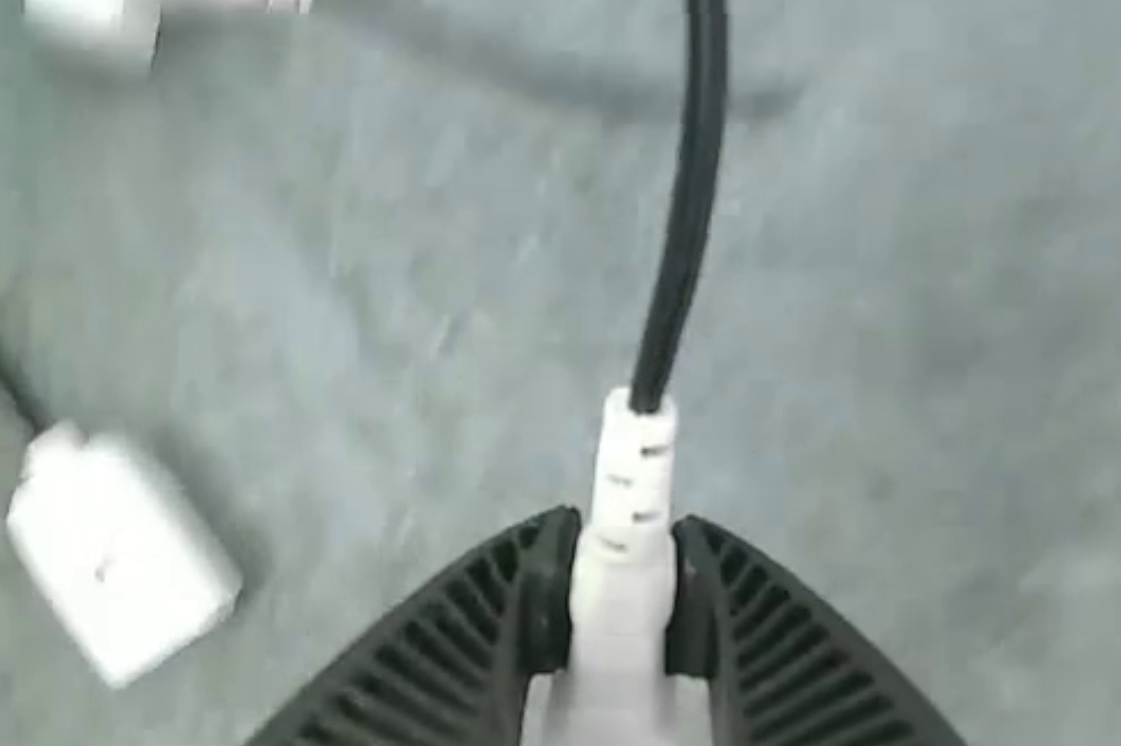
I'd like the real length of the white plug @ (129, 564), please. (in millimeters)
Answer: It comes to about 60 mm.
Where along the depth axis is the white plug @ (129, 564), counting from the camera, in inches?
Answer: Estimated at 9.7 in.
